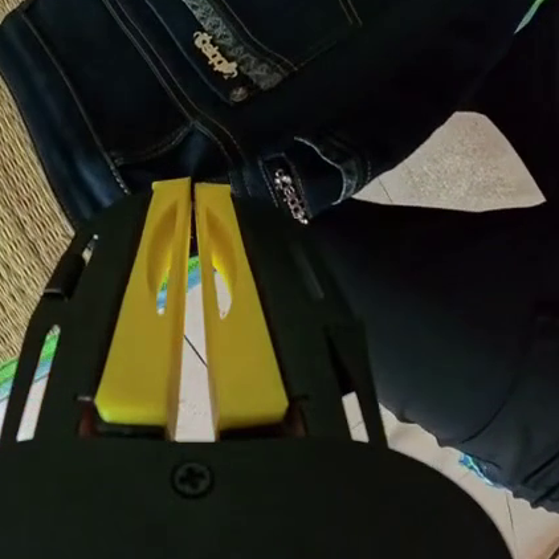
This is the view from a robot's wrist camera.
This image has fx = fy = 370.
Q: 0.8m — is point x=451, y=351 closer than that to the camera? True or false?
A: True
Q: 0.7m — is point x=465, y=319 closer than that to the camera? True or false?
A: True
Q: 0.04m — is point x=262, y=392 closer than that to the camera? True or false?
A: False
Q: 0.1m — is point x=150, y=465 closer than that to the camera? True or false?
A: True
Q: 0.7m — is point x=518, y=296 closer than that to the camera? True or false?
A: True
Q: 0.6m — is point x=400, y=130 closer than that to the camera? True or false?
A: True
